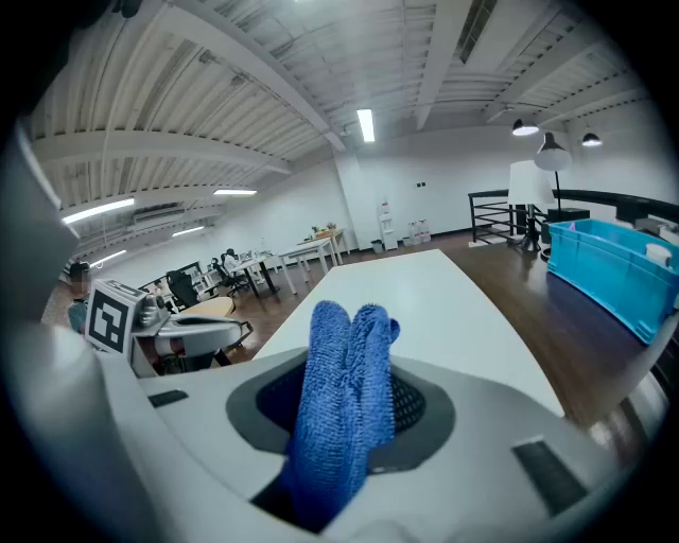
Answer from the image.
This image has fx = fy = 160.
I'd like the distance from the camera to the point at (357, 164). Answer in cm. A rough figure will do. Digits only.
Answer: 347
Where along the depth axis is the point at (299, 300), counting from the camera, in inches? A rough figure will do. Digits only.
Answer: 102
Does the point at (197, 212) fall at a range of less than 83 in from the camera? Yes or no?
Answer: no
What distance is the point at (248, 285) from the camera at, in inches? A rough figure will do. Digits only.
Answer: 169
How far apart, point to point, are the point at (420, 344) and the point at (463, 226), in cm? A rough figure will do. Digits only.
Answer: 433
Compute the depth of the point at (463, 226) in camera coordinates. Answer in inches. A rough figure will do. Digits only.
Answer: 131
